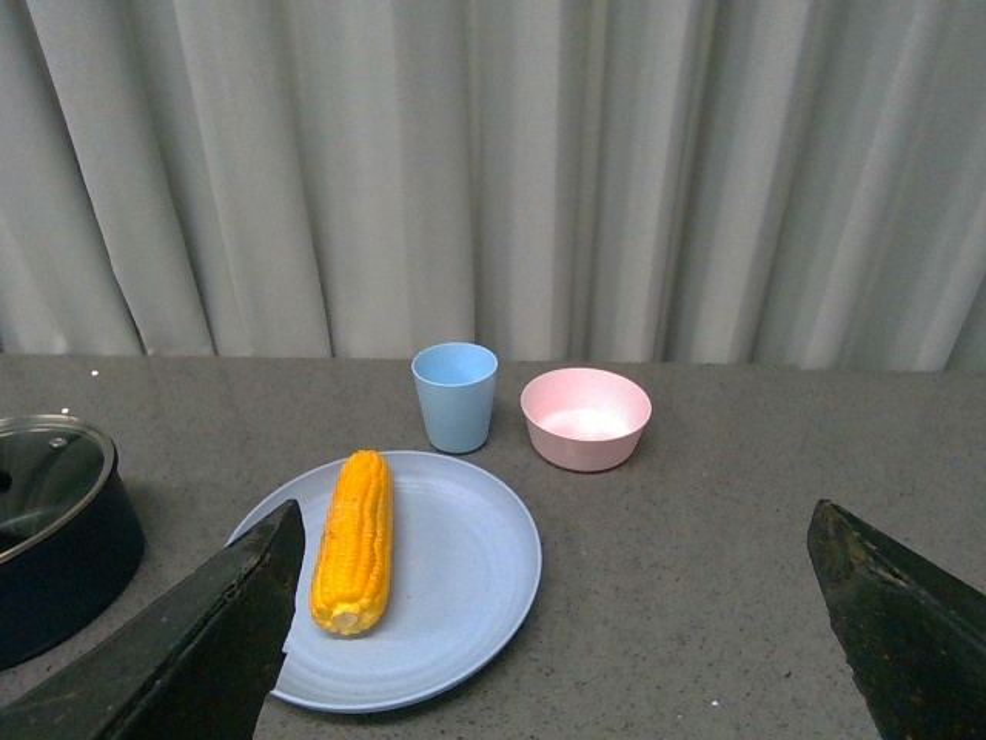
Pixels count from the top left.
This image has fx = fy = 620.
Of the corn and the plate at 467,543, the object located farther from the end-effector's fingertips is the plate.
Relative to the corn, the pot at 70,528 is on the left in the image.
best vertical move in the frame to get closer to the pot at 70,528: down
